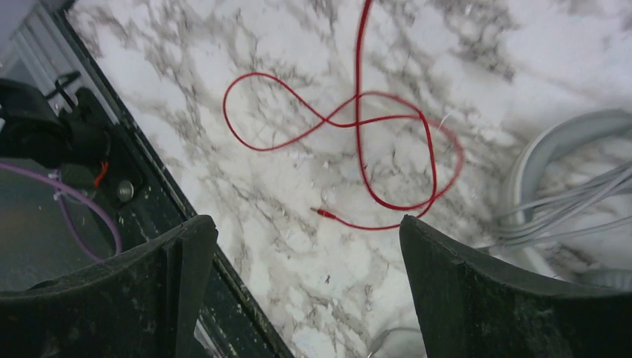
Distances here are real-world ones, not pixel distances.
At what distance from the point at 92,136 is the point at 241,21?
10.24 inches

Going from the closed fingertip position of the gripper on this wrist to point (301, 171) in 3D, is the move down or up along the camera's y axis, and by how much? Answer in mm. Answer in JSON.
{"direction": "up", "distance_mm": 31}

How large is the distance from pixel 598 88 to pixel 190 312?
0.387 metres

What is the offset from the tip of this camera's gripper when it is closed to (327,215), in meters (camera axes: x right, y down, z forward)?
(0.017, 0.021, 0.229)

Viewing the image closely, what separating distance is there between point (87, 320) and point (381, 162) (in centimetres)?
32.2

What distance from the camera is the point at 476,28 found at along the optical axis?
0.336m

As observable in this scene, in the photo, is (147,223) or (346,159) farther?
(147,223)

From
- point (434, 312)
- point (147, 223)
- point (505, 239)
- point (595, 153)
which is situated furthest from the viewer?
point (147, 223)

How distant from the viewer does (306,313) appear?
0.381 m

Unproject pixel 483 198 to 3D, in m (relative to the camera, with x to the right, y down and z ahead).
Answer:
(0.169, 0.018, 0.328)

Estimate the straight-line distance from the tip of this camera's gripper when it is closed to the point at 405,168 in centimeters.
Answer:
23.0

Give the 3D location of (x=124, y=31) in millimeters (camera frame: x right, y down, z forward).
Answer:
(-295, -227, 486)

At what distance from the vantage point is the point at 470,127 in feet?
1.097

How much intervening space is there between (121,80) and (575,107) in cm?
58.0

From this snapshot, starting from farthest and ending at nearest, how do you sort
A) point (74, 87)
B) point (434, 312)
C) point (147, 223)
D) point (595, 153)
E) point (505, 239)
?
point (74, 87) → point (147, 223) → point (595, 153) → point (505, 239) → point (434, 312)

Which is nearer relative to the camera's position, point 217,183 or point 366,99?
point 366,99

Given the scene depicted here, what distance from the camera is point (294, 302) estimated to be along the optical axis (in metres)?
0.386

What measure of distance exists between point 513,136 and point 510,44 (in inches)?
3.74

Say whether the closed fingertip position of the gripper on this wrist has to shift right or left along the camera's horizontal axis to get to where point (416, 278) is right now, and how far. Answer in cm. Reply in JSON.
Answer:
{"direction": "right", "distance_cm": 4.3}

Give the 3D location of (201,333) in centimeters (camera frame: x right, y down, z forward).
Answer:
(-15.2, 20.0, 42.0)

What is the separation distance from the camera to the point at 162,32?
18.24 inches

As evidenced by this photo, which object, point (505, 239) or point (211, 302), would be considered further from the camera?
point (211, 302)

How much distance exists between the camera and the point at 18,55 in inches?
21.77

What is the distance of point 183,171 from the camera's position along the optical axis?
17.43 inches

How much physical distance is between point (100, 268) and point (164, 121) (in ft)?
1.368

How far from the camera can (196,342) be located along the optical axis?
42.1 centimetres

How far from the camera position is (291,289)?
15.27 inches
